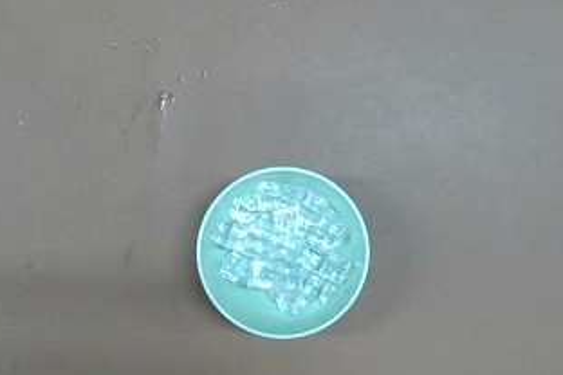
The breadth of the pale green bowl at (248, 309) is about 0.137 metres.
